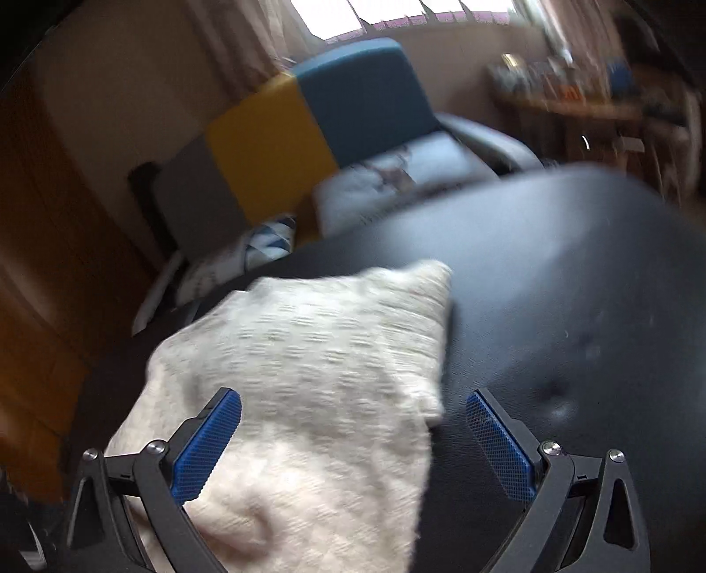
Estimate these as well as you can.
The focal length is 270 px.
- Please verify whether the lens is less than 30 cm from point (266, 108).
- No.
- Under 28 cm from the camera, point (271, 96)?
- No.
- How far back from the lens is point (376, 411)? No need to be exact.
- 19 cm.
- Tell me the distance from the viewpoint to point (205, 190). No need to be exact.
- 87 cm.
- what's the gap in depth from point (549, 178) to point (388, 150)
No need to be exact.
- 46 cm.
